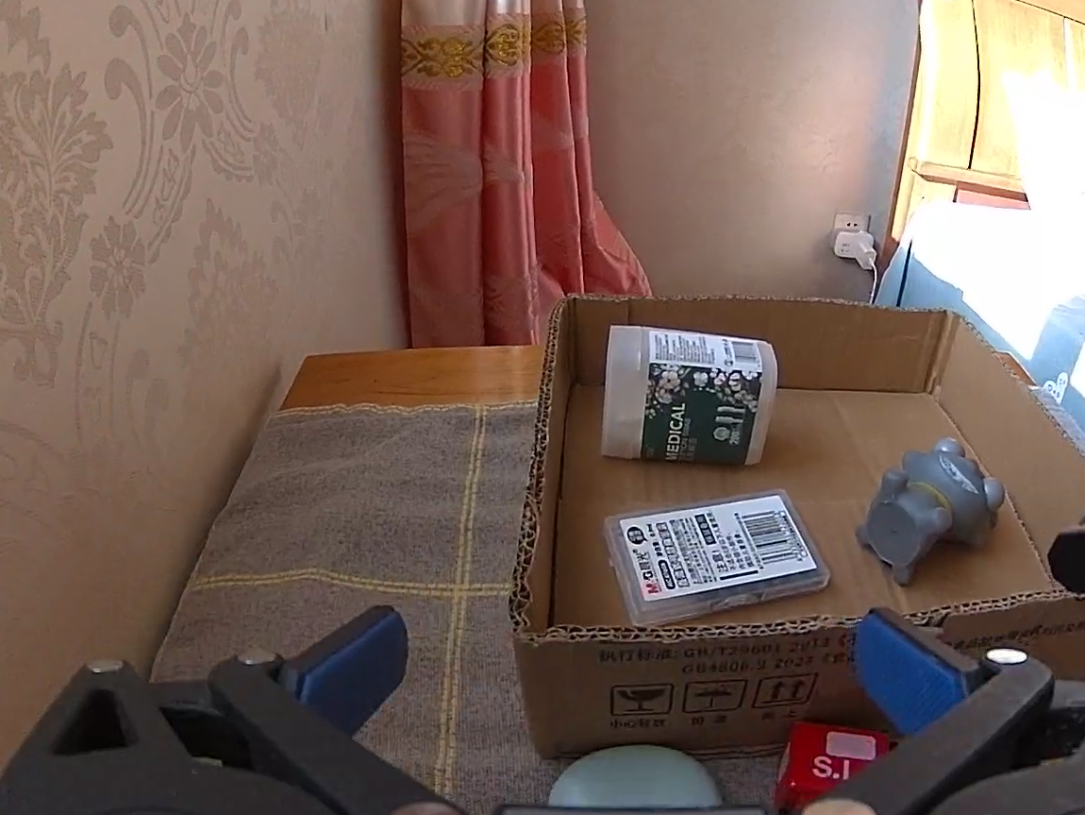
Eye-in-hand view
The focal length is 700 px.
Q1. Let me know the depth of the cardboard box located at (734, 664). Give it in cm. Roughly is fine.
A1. 21

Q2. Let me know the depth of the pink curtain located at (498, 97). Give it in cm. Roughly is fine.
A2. 75

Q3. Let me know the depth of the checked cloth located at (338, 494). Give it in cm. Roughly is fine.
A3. 34

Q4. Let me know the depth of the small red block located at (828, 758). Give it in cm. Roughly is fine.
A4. 22

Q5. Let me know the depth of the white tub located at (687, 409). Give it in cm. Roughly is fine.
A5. 34

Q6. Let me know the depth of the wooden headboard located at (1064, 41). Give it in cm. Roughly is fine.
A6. 110

